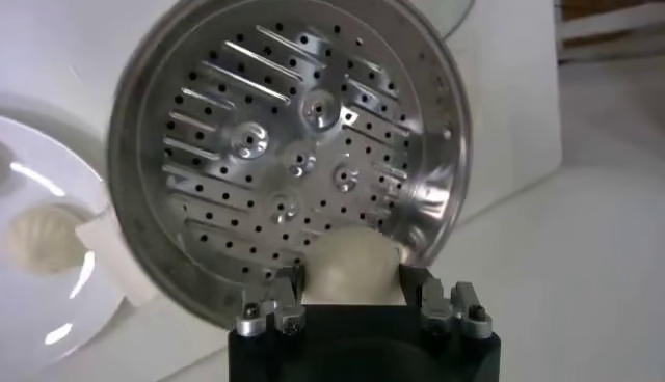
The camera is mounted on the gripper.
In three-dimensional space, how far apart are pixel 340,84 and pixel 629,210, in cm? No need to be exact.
approx. 48 centimeters
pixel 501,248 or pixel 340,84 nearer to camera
pixel 340,84
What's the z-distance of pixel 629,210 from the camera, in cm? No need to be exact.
approx. 50 centimeters
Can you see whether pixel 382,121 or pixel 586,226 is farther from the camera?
pixel 586,226
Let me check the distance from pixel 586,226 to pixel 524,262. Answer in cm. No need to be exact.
approx. 12 centimeters
